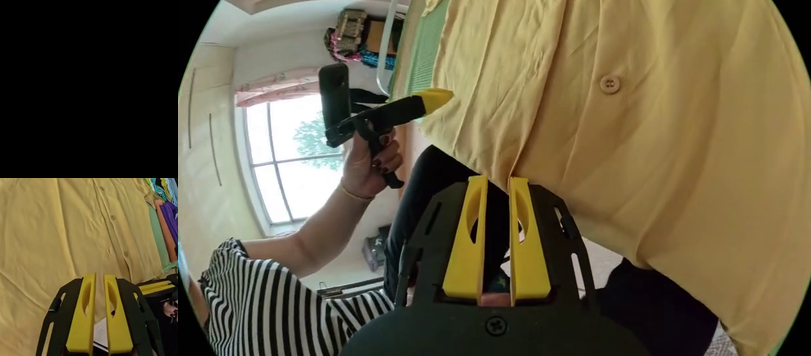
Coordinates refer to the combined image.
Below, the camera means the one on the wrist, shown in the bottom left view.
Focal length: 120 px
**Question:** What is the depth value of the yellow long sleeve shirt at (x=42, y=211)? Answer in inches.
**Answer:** It's 7.9 inches away.

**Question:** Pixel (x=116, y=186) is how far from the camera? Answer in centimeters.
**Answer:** 37.2 centimeters or so.

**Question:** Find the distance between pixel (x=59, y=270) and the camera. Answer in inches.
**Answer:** That's 8.0 inches.

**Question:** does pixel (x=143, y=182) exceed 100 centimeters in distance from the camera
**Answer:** No.

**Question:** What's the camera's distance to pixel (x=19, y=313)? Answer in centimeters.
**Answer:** Maybe 15.5 centimeters.

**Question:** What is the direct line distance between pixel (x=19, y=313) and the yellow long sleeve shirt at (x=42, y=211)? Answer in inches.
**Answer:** It comes to 6.8 inches.

